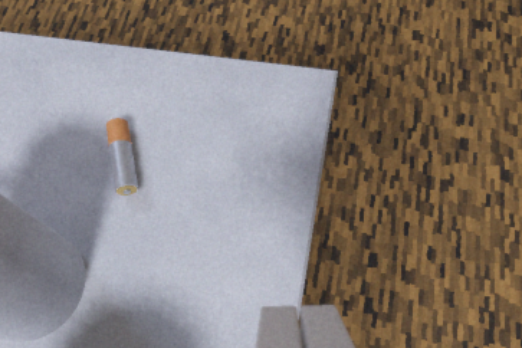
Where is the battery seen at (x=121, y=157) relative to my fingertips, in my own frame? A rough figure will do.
Head 4 in to the left, 0 in up and 7 in forward.
